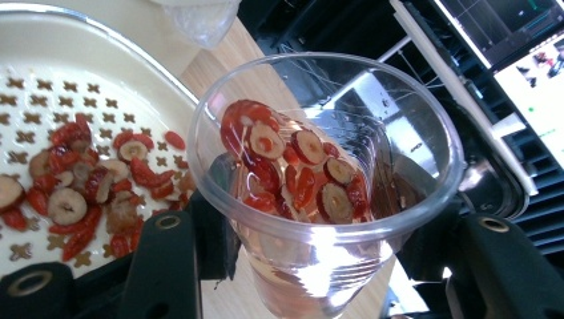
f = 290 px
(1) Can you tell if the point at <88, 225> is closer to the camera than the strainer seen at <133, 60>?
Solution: yes
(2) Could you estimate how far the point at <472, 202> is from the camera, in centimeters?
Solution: 83.9
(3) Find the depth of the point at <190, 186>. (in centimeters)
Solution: 16.6
